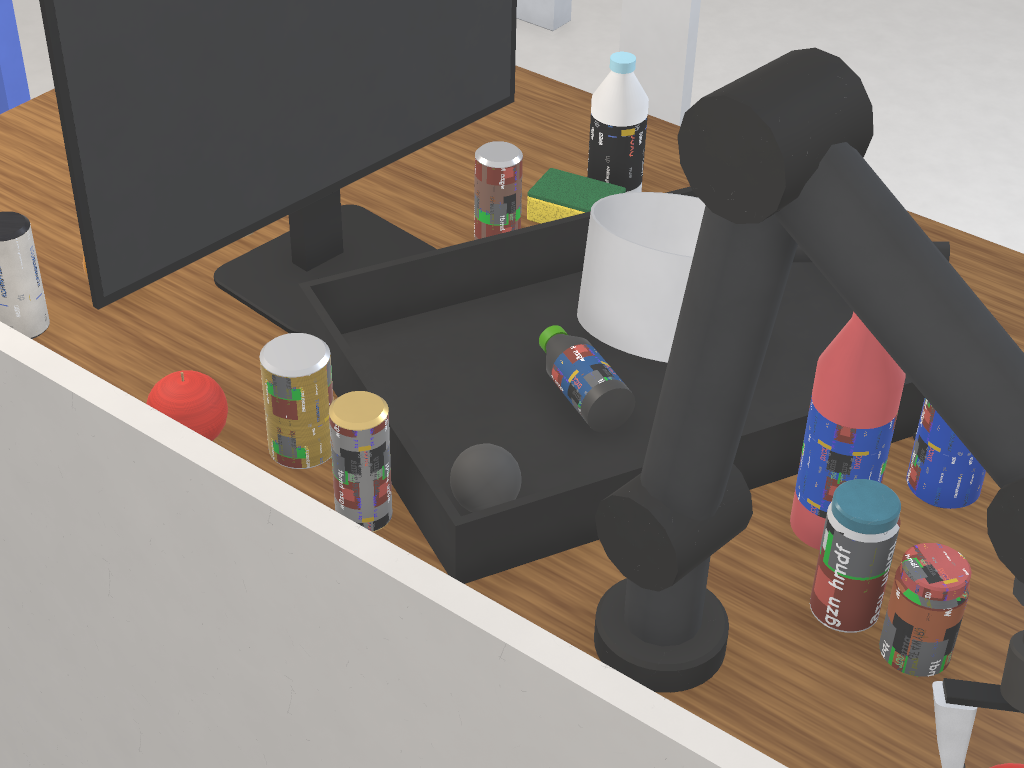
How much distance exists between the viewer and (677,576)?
125.6 cm

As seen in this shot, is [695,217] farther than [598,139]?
No

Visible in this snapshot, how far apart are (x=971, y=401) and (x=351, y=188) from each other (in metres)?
1.087

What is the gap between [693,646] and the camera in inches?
53.02

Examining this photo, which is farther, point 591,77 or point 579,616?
point 591,77

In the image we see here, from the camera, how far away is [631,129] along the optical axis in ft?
6.199

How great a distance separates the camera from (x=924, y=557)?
1.330 metres

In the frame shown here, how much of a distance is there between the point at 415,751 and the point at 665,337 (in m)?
0.734

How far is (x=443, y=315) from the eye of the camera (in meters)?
1.759

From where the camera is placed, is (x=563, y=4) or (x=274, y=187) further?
(x=563, y=4)

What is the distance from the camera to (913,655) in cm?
135.0

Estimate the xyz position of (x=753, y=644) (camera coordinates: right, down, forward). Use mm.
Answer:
(210, 226, 1397)

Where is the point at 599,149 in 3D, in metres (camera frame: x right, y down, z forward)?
(0.104, -0.279, 1.913)

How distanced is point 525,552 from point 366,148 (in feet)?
1.792

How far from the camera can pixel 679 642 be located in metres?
1.346

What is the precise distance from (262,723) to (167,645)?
0.291 feet

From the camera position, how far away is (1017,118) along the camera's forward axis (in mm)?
3807
